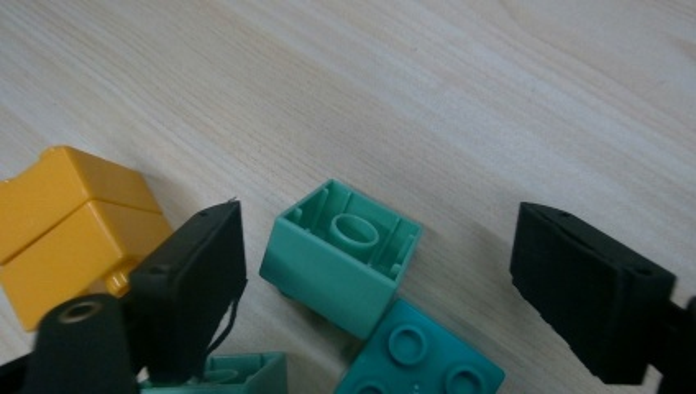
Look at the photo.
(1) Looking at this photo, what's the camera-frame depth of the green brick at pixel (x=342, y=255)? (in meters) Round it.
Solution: I'd say 0.09 m.
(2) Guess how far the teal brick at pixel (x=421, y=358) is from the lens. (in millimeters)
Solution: It's roughly 85 mm from the lens.
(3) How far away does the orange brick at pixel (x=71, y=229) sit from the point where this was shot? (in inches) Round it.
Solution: About 4 in.
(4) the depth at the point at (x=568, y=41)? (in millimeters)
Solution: Approximately 120 mm.
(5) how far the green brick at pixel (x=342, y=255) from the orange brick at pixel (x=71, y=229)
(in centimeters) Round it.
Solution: approx 7 cm
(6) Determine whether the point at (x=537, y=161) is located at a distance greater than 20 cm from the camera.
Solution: No
